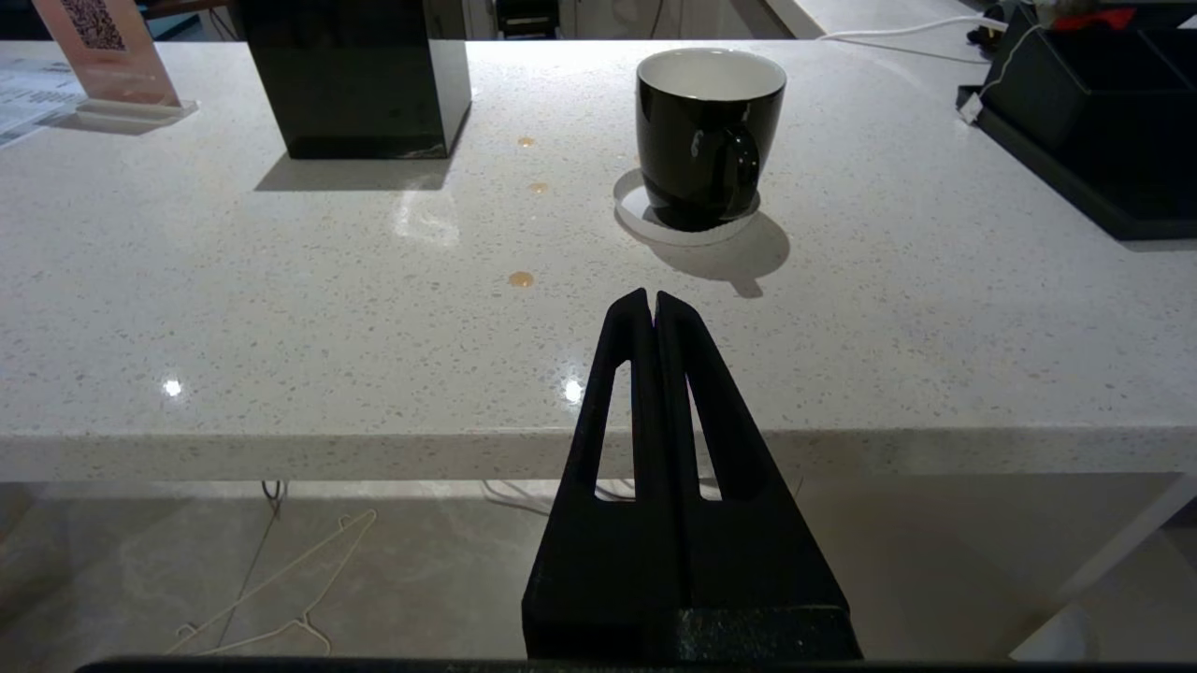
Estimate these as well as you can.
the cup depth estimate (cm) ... 35
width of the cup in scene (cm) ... 8
